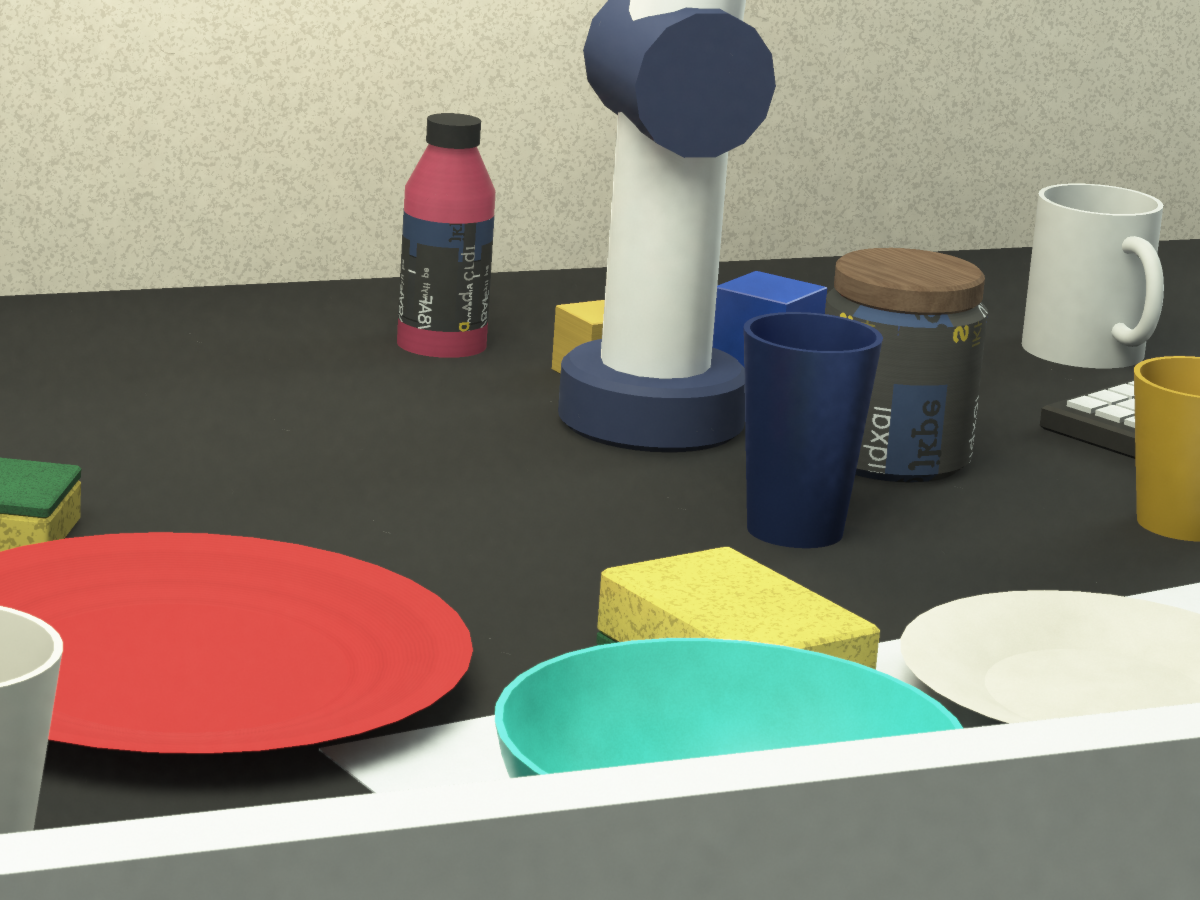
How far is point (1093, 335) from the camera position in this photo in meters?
1.966

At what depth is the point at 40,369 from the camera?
1.835 meters

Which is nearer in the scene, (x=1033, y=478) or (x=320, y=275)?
(x=1033, y=478)

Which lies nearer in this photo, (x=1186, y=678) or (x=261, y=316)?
(x=1186, y=678)

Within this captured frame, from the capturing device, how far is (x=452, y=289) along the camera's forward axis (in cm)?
189.3

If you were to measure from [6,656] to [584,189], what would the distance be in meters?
0.900

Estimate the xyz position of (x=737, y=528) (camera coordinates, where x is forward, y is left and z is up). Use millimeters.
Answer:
(1671, -67, -38)

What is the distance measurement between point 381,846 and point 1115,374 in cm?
122.5

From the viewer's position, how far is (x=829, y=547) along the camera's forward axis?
1655mm

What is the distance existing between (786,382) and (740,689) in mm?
300

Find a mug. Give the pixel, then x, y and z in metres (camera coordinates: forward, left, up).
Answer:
(1093, 276), at (1.955, -0.283, 0.099)

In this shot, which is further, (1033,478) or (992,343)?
(992,343)

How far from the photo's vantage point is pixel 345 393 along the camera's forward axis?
1832 millimetres

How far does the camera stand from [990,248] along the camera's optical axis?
2213mm

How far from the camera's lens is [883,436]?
5.715 ft

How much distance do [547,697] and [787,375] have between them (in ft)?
1.146

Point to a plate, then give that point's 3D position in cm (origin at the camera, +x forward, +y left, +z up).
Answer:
(1056, 654), at (152.8, -20.4, -9.2)

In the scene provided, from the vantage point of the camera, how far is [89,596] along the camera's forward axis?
1.506m

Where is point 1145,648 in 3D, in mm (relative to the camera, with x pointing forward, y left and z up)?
(1534, -245, -89)
